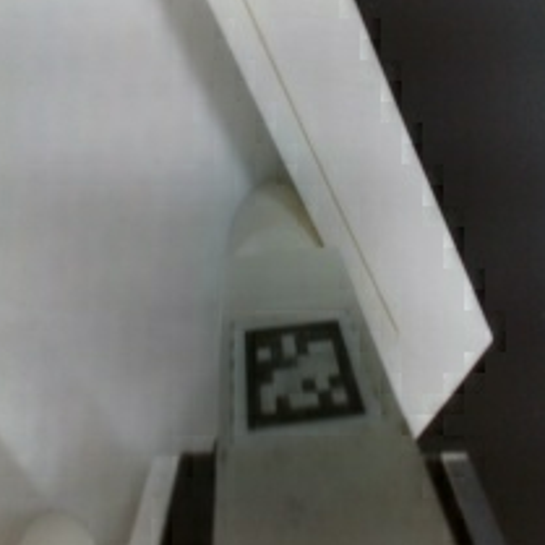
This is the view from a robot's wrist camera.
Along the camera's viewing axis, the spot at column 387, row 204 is 4.5 in out.
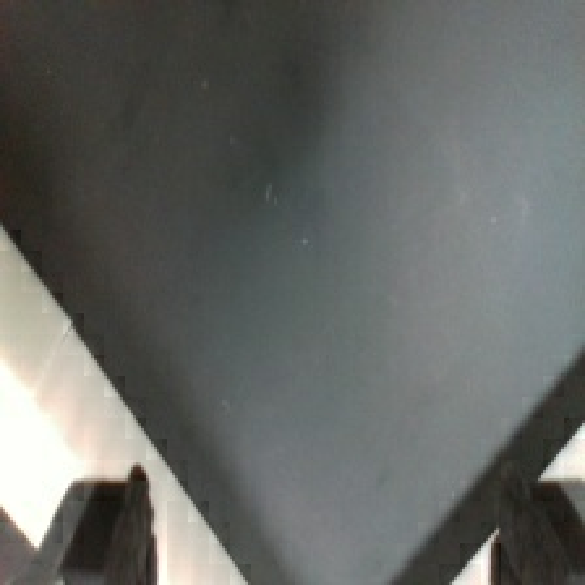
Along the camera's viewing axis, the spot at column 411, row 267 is 5.8 in out.
